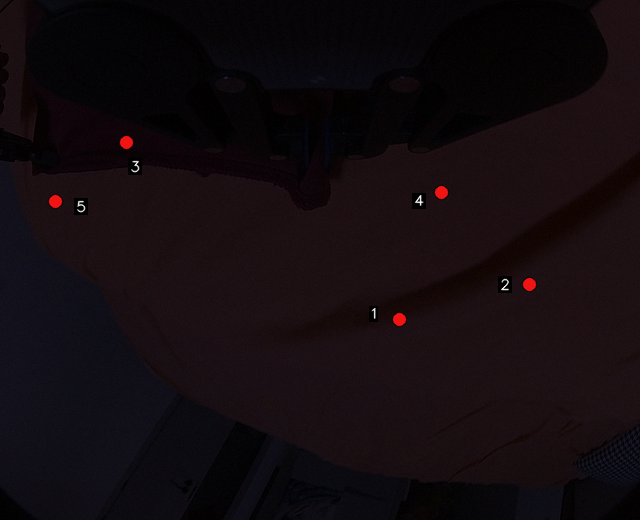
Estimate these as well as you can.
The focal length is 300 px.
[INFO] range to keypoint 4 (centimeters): 17.3
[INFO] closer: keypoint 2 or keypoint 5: keypoint 2
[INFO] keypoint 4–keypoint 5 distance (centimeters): 56.8
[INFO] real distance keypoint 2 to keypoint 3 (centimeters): 32.3
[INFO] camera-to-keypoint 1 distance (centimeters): 21.8
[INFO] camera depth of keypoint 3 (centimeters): 20.3
